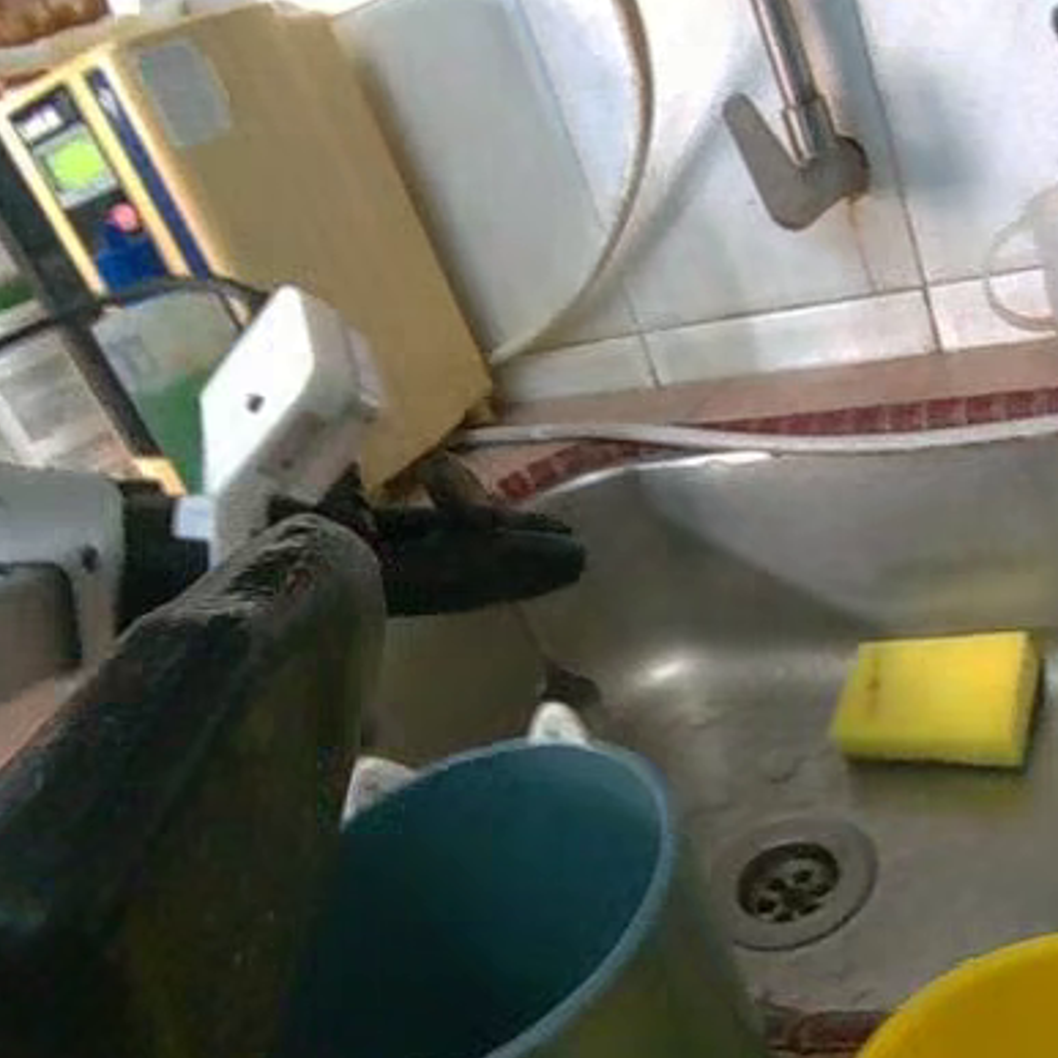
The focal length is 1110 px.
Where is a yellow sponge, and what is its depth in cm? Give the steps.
Position in the image: (944, 698)
Endpoints: (845, 689), (1031, 701)
Size in pixels = sqrt((1031 - 845)^2 + (701 - 689)^2) = 186 px
Physical size: about 9.6 cm
Distance from the camera = focal length * physical size / size in pixels = 1110 * 9.6 / 186 = 57.3 cm
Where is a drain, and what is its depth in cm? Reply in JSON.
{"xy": [796, 876], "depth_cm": 53.3}
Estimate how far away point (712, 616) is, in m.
0.665
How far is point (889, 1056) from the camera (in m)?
0.155
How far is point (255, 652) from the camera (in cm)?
7.3
